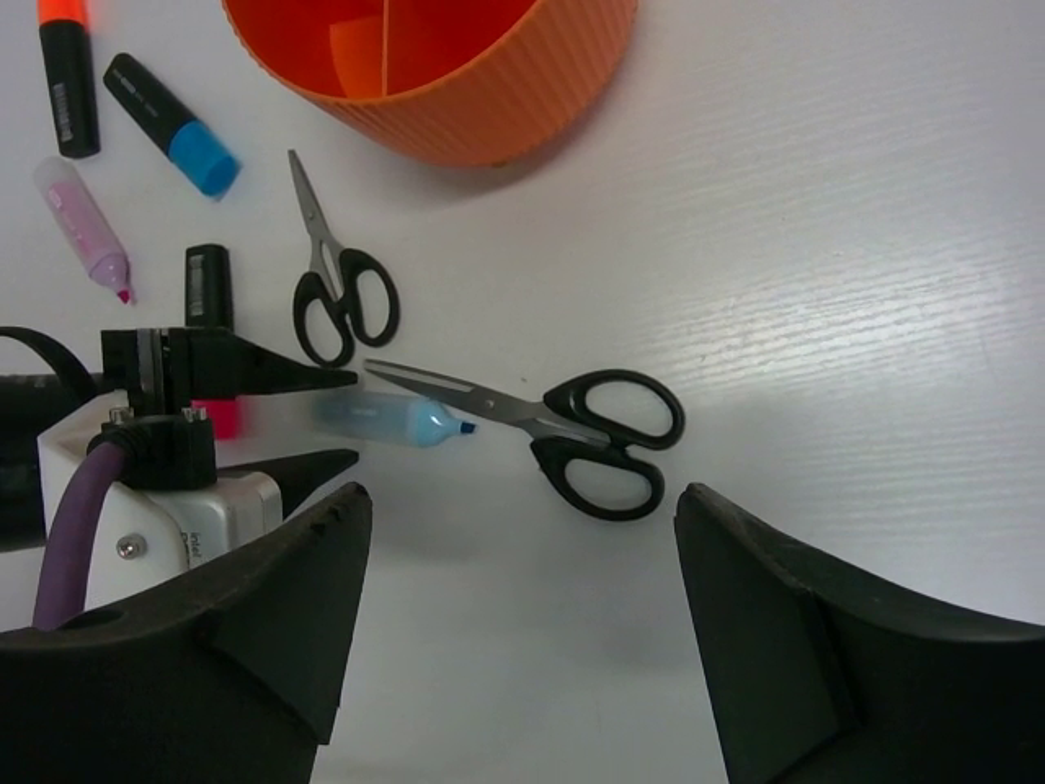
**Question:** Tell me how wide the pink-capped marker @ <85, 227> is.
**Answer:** 25 millimeters

